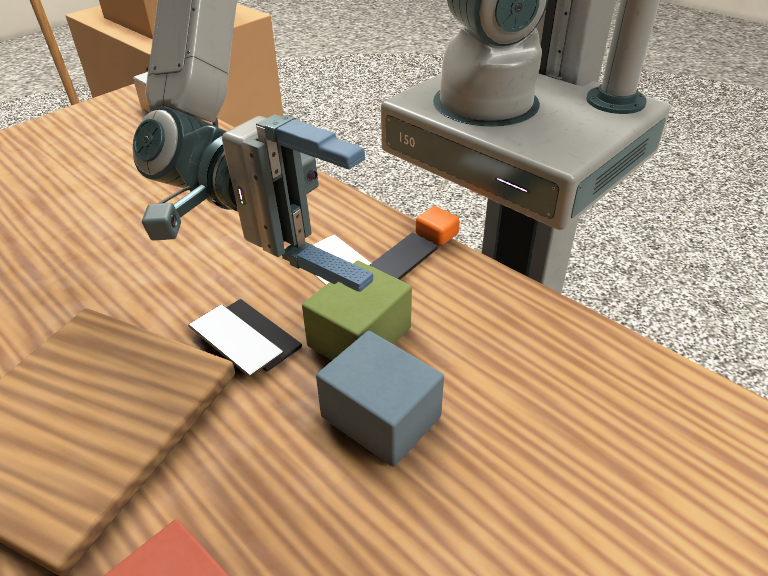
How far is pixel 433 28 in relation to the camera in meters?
4.103

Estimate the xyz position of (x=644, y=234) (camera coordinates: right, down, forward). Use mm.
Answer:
(985, -202, 2411)

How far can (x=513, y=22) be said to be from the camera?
86.8 cm

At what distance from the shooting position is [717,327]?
2033 millimetres

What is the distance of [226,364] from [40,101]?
3.239 metres

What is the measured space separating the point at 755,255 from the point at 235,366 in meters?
2.160

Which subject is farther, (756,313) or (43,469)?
(756,313)

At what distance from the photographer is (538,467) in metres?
0.683

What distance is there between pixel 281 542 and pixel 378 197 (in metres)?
2.097

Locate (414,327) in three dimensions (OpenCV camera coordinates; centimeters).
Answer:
(4.0, 5.2, 84.6)

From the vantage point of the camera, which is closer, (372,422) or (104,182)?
(372,422)

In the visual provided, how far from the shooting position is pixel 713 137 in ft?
9.746

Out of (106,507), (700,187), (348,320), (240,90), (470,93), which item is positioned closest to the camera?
(106,507)

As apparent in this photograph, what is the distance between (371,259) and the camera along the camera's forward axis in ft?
3.136

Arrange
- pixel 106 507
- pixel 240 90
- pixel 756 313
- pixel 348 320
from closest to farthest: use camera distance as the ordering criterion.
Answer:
pixel 106 507
pixel 348 320
pixel 756 313
pixel 240 90

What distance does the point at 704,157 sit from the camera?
2.834 m

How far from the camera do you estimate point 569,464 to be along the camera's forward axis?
0.686 meters

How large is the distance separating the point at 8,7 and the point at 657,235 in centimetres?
401.4

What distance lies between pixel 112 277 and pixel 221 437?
354mm

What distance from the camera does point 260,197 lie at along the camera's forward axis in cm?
54.7

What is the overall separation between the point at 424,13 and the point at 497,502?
422.2 cm

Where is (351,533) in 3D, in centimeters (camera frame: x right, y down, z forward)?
(-3.2, 24.3, 63.0)

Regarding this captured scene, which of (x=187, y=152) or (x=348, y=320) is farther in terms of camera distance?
(x=348, y=320)
